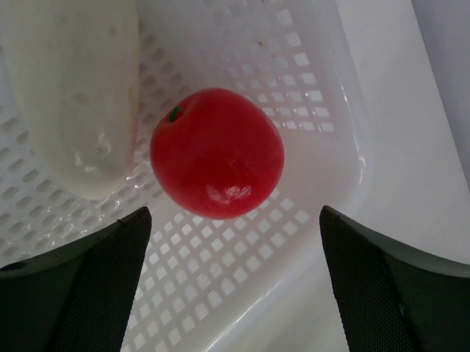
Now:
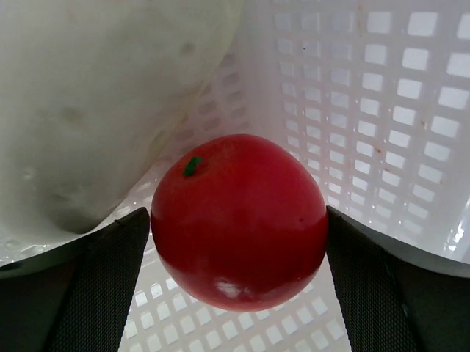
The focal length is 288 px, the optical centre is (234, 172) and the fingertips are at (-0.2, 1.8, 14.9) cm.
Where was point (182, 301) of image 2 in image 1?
[188, 226]
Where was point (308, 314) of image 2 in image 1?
[278, 214]
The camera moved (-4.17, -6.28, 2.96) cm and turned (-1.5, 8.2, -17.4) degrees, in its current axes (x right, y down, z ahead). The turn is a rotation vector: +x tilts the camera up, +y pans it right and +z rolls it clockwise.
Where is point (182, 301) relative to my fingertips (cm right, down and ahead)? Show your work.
Match in image 1: (188, 226)
Lens distortion: small
Without the rotation = (188, 226) rotated by (1.5, -8.2, 17.4) degrees = (132, 197)
Parallax in y = 197 - 301 = -104 px
Pixels from centre = 197 - 172 = 25 px
Depth = (focal length * move down - pixels from centre * move ahead) / parallax = (288 * (-6.28) - 25 * 2.96) / (-104) = (-1808.64 - 74) / (-104) = -1882.64 / (-104) = 18.1 cm
Right of the camera = (x - centre x) * depth / focal length = (182 - 234) * 18.1 / 288 = -3.3 cm
Down from the camera = (y - centre y) * depth / focal length = (301 - 172) * 18.1 / 288 = 8.1 cm
From the fingertips = (right, down, depth) - fingertips = (-3.3, 8.1, 18.1) - (-0.2, 1.8, 14.9) = (-3.1, 6.3, 3.2) cm
Would the fingertips close on that exact spot? no
